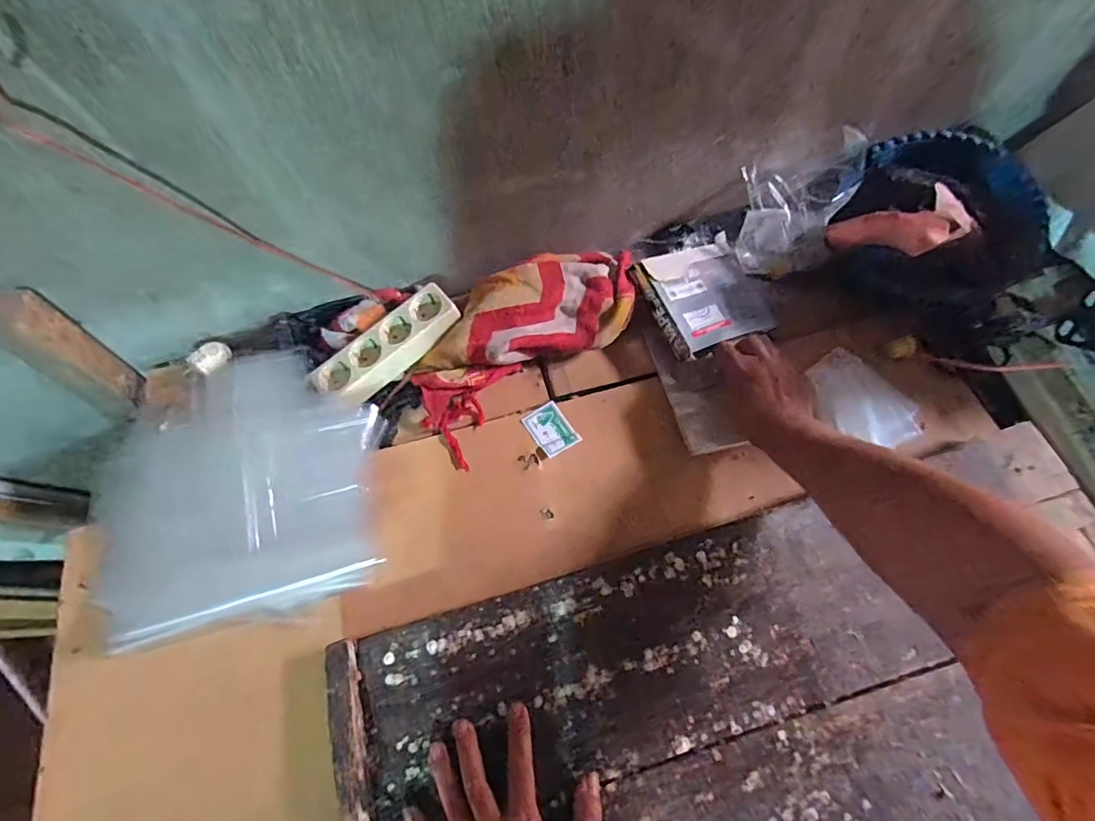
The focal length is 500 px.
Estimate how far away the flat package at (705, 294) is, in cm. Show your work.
Edge pixels: (658, 323), (765, 284)
Actual size ~ 14.1 cm
Size in the image = sqrt((765 - 658)**2 + (323 - 284)**2) = 114 px
Depth = focal length * actual size / size in the image = 500 * 14.1 / 114 = 61.8 cm
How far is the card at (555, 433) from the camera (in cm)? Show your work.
Edge pixels: (537, 408), (565, 451)
Actual size ~ 6.0 cm
Size in the image = sqrt((565 - 537)**2 + (451 - 408)**2) = 51 px
Depth = focal length * actual size / size in the image = 500 * 6.0 / 51 = 58.8 cm
